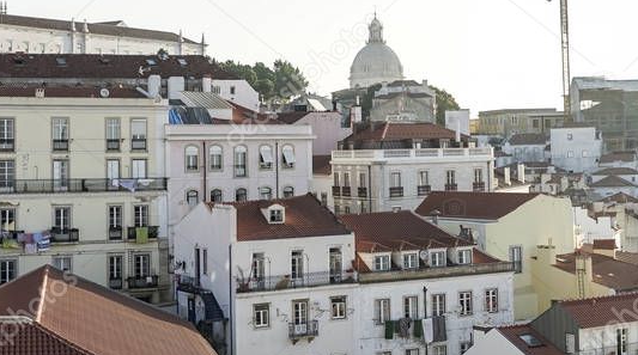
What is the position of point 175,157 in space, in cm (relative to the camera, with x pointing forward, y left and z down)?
(4761, 675, -95)

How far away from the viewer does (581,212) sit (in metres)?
62.7

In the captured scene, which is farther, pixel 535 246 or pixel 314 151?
pixel 314 151

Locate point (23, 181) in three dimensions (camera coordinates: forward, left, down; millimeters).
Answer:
(44687, 13173, 172)

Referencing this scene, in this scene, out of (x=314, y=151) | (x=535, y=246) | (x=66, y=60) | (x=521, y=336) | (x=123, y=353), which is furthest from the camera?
(x=66, y=60)

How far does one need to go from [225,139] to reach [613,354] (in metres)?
20.7

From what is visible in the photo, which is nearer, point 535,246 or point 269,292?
point 269,292

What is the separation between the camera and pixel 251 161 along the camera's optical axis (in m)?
49.6

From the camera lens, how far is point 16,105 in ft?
147

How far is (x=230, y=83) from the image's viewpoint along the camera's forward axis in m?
75.7

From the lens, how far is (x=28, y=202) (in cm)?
4464

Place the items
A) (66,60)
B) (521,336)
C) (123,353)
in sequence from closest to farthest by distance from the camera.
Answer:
(123,353) < (521,336) < (66,60)

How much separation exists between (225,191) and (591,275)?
17292 mm

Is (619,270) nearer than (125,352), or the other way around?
(125,352)

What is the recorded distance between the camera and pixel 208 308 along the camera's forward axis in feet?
128

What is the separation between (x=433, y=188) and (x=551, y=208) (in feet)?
30.6

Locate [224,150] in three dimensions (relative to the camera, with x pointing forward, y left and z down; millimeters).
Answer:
(48745, 4539, -1319)

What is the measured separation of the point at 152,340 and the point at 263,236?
11.5m

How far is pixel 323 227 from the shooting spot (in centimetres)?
4038

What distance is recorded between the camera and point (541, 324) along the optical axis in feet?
120

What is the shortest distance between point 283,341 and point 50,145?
14734 mm

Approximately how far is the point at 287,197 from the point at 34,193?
1142 cm

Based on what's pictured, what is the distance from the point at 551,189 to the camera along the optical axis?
268 feet
